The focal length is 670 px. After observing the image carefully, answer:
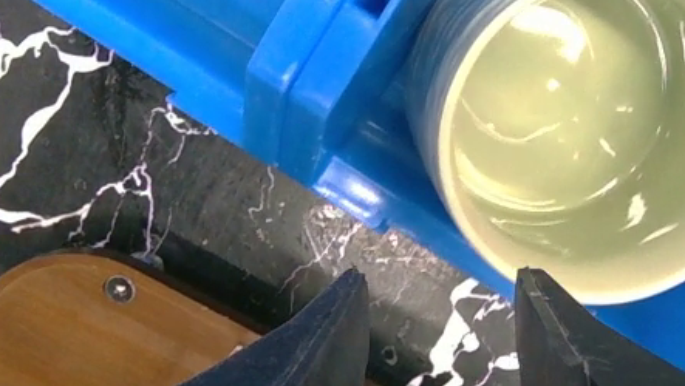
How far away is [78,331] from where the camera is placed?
285mm

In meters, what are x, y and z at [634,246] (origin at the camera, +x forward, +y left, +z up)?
(0.187, -0.086, -0.016)

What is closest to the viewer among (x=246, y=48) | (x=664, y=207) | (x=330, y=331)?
(x=330, y=331)

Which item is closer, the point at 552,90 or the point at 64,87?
the point at 552,90

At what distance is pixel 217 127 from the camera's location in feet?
0.738

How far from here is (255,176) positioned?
28.6 centimetres

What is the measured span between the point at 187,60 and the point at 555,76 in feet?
0.416

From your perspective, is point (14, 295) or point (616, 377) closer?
point (616, 377)

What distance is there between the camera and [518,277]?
129 mm

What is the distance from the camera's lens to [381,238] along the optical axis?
11.17 inches

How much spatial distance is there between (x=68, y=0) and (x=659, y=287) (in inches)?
7.82

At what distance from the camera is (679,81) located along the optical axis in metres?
0.199

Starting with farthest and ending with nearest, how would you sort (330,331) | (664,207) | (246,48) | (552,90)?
(246,48) > (552,90) > (664,207) > (330,331)

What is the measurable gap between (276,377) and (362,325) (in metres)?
0.049

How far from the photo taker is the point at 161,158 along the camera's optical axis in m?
0.291

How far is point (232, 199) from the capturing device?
291mm

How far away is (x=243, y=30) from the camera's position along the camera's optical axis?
0.880ft

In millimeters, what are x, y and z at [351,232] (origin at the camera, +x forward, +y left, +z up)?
(285, -5, -17)

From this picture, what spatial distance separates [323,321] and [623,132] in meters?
0.159

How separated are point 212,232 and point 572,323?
21.5 centimetres

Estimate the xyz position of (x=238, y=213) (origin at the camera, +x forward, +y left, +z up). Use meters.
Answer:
(0.292, 0.042, -0.009)

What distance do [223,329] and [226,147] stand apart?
7.3cm

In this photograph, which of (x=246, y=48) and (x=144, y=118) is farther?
(x=144, y=118)
